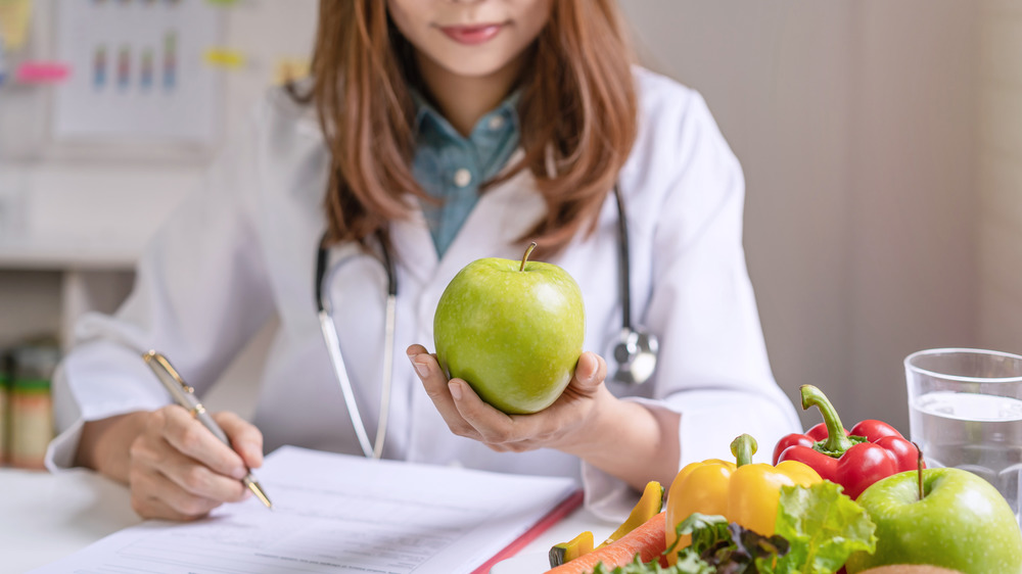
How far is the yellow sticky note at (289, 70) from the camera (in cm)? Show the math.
Endpoints: (273, 70), (310, 70)
Actual span ≈ 9.4 cm
Apparent span = 310 − 273 = 37 px
Focal length ≈ 900 px
Distance = focal length × actual span ÷ apparent span = 900 × 9.4 ÷ 37 = 228.6 cm
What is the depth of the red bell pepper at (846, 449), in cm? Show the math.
Endpoints: (802, 406), (918, 462)
Actual span ≈ 8.3 cm
Apparent span = √((918 − 802)² + (462 − 406)²) = 129 px
Distance = focal length × actual span ÷ apparent span = 900 × 8.3 ÷ 129 = 57.9 cm
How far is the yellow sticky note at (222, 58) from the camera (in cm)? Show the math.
Endpoints: (204, 53), (246, 63)
Actual span ≈ 11.1 cm
Apparent span = √((246 − 204)² + (63 − 53)²) = 43 px
Distance = focal length × actual span ÷ apparent span = 900 × 11.1 ÷ 43 = 232.3 cm
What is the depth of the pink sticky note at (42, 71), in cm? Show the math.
Endpoints: (14, 72), (70, 72)
Actual span ≈ 14.6 cm
Apparent span = 70 − 14 = 56 px
Distance = focal length × actual span ÷ apparent span = 900 × 14.6 ÷ 56 = 234.6 cm
